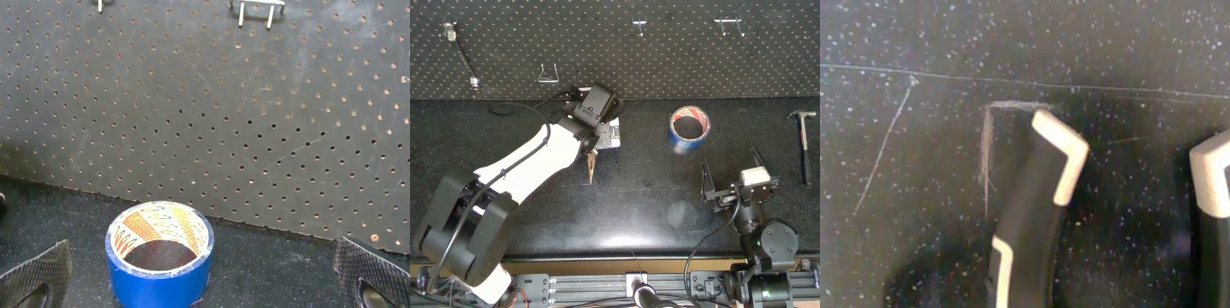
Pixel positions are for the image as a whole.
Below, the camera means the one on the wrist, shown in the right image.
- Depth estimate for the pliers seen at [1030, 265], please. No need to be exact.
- about 9 cm
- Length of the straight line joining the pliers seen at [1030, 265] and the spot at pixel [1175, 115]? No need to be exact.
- about 4 cm
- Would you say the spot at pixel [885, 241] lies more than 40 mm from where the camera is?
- yes
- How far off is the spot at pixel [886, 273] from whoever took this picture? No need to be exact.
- about 10 cm
